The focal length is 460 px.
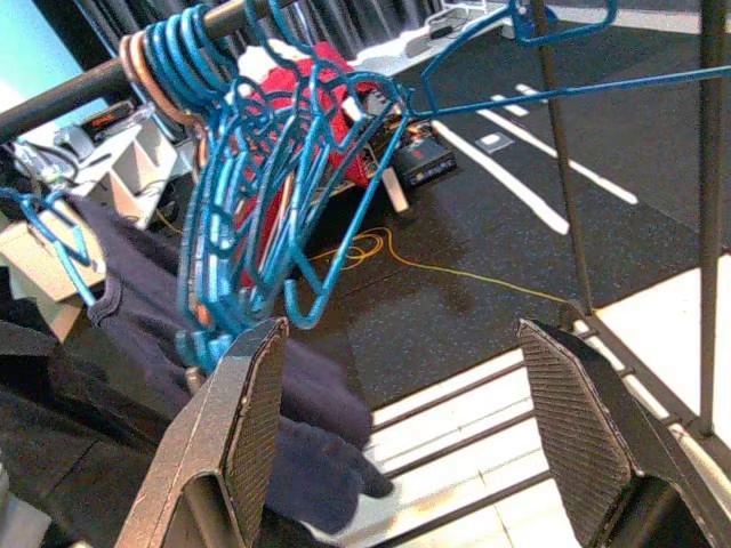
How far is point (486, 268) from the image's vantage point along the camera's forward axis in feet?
3.921

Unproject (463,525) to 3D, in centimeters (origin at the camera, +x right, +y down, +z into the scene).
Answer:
(16.5, 42.0, 76.4)

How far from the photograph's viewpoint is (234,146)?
28.7 cm

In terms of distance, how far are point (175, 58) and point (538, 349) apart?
28.4cm

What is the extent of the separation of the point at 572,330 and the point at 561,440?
3.171ft

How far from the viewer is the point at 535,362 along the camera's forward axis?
106 mm

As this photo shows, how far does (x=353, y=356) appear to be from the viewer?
3.763 feet

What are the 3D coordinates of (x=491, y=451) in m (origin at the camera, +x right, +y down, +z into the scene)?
(0.232, 0.327, 0.837)

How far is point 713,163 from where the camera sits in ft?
1.555

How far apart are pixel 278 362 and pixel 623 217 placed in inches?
48.60

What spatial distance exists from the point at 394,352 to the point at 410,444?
24.8 centimetres

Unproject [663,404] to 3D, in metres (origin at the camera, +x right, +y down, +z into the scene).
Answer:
(0.458, 0.206, 0.707)

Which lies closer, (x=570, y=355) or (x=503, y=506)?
(x=570, y=355)

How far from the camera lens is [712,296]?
53.7 centimetres

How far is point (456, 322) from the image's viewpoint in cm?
109.9

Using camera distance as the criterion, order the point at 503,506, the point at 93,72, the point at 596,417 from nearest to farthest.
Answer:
the point at 596,417, the point at 93,72, the point at 503,506

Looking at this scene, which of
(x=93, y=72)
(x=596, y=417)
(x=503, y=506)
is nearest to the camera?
(x=596, y=417)

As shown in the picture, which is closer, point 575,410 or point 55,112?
point 575,410

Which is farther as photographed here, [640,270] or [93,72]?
[640,270]

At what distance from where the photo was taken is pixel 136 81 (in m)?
0.297

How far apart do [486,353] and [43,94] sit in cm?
88.8

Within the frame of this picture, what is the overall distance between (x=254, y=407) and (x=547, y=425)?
62 mm

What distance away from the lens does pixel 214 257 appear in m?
0.229
